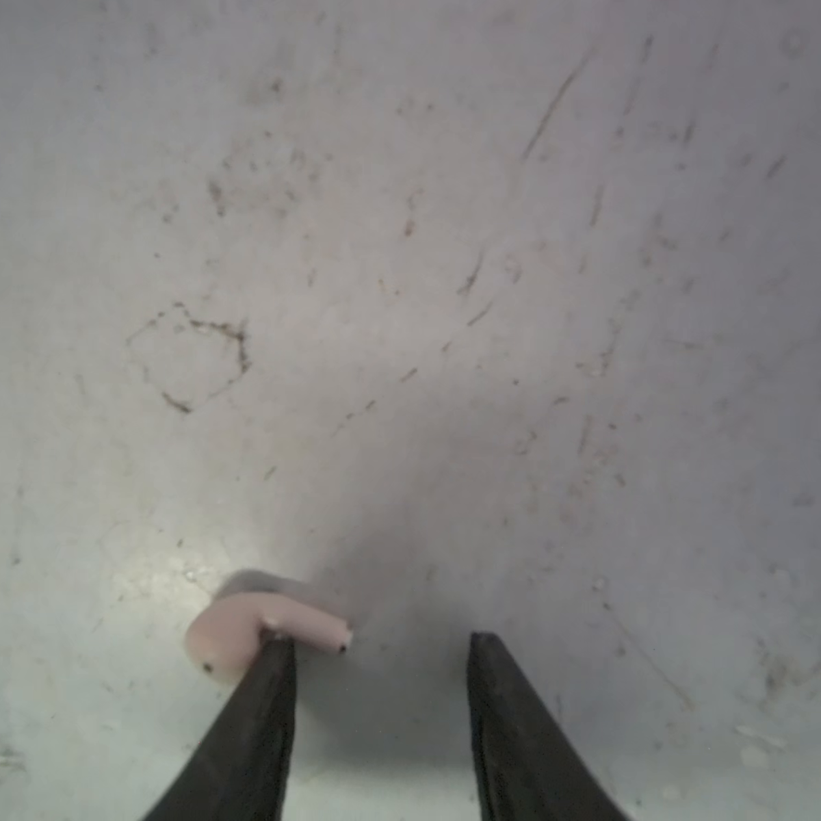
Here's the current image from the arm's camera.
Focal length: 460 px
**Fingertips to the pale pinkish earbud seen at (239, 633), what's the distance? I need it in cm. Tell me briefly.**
Roughly 3.0 centimeters.

